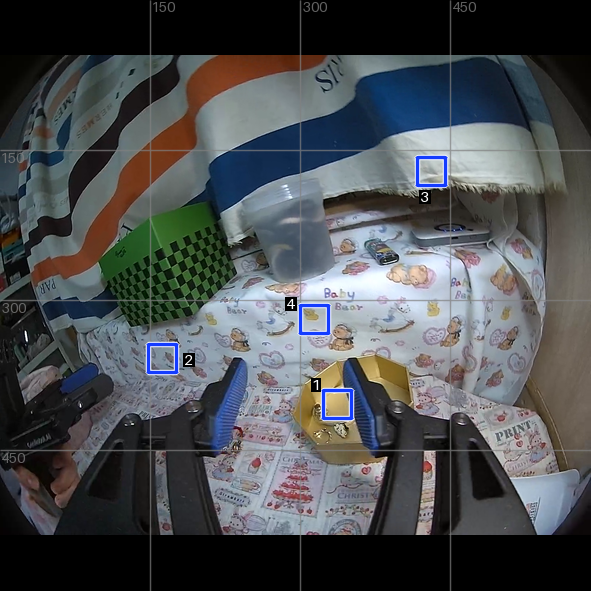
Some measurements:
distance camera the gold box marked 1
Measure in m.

around 0.244 meters

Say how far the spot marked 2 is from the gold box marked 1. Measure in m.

around 0.317 meters

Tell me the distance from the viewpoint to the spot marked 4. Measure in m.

around 0.244 meters

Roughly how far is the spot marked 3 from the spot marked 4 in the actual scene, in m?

around 0.185 meters

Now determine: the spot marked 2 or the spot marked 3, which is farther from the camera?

the spot marked 2

